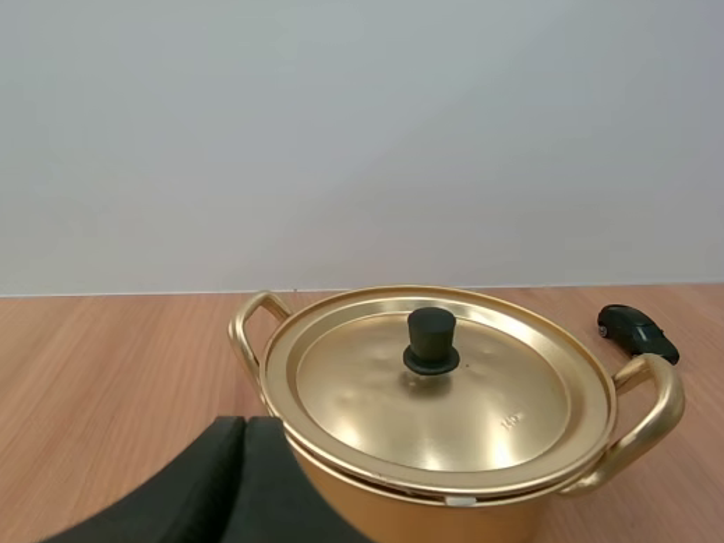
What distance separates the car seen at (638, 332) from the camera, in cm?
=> ~39 cm
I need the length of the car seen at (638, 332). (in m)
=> ~0.06 m
